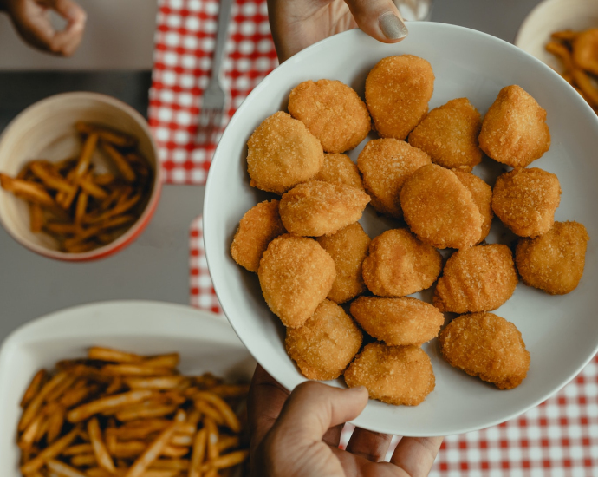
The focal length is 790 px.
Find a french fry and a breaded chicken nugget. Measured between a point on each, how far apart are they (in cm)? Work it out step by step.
French fry: pixel (107, 404), depth ~ 55.1 cm
Breaded chicken nugget: pixel (486, 349), depth ~ 42.8 cm
Difference across the image ~ 24.1 cm
Depth difference = 55.1 - 42.8 = 12.3 cm
Straight-line distance = sqrt(difference across the image**2 + depth difference**2) = sqrt(24.1**2 + 12.3**2) = 27.1 cm
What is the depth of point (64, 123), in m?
0.553
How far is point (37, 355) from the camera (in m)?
0.561
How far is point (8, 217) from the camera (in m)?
0.518
